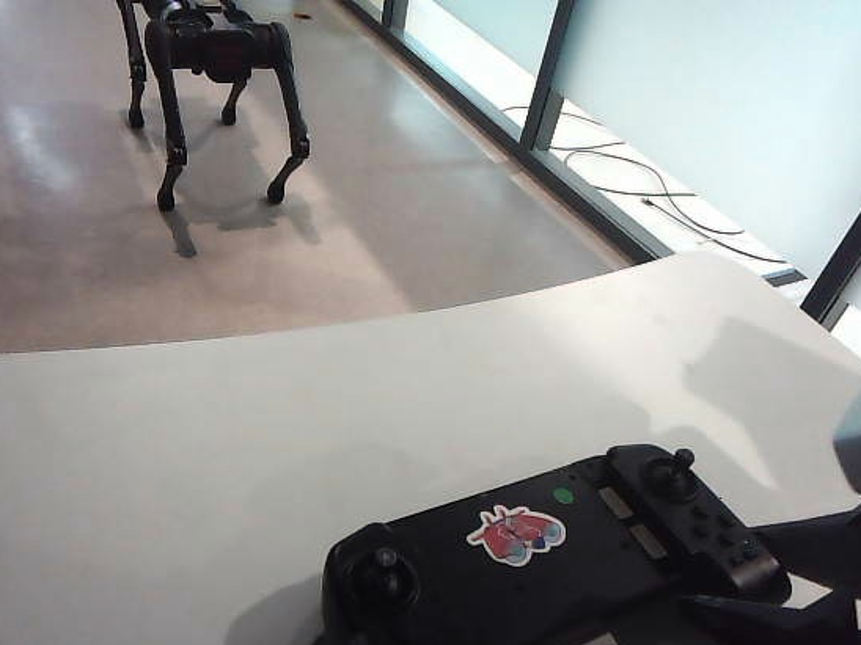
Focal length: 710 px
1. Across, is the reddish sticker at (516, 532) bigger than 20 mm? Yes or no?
yes
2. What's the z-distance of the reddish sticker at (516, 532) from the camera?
351 mm or so.
